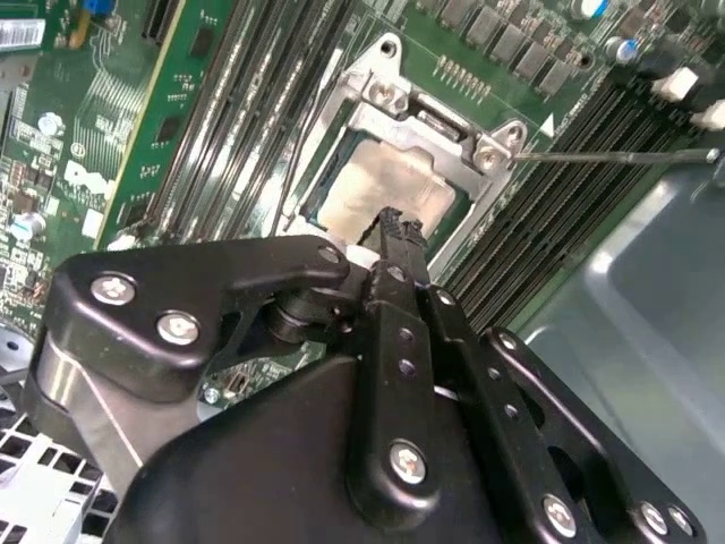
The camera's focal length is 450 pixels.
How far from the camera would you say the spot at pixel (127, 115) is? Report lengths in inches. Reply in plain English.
The distance between the lens and the spot at pixel (127, 115) is 6.3 inches.

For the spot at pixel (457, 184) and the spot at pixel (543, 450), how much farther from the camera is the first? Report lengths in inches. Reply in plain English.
Behind the spot at pixel (543, 450), at a greater camera distance, sits the spot at pixel (457, 184), by 3.6 inches.

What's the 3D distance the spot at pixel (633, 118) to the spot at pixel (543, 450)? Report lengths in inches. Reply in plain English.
The direct distance between the spot at pixel (633, 118) and the spot at pixel (543, 450) works out to 5.5 inches.

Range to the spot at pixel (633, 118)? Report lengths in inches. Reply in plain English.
Relative to the camera, the spot at pixel (633, 118) sits at a depth of 6.4 inches.

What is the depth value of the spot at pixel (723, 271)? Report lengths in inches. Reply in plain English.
From the viewpoint of this photo, the spot at pixel (723, 271) is 5.7 inches away.

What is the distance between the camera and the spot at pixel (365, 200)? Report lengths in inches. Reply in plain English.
From the lens, the spot at pixel (365, 200) is about 6.7 inches away.

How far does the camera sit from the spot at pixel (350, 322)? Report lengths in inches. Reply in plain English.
Looking through the camera, the spot at pixel (350, 322) is about 4.5 inches away.

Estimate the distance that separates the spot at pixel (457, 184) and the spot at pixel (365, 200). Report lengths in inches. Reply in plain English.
The 3D distance between the spot at pixel (457, 184) and the spot at pixel (365, 200) comes to 1.4 inches.

